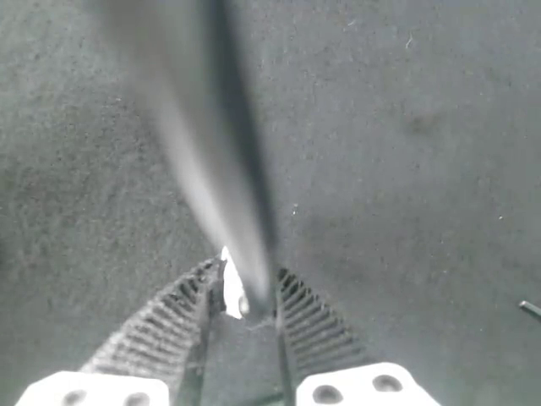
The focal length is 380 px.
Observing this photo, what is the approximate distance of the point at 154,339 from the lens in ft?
0.284

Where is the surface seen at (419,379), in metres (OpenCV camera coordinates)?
(0.077, 0.091, 0.193)

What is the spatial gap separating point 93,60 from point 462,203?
0.637 feet

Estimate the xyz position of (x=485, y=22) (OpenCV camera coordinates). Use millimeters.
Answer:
(112, -89, 195)

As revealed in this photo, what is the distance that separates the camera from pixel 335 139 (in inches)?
7.51

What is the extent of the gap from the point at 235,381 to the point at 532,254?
16.4 centimetres

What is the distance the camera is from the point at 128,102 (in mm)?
184

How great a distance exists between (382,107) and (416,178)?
0.039 meters

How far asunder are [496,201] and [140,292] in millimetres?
183

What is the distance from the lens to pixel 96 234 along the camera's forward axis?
183mm

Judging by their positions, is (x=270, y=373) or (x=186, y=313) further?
(x=270, y=373)

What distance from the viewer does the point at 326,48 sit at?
0.190 m

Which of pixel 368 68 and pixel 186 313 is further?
pixel 368 68

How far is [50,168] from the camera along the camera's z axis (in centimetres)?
18.2

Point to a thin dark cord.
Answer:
(212, 144)

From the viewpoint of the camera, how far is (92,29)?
0.183m

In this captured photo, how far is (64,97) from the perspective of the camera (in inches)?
7.18
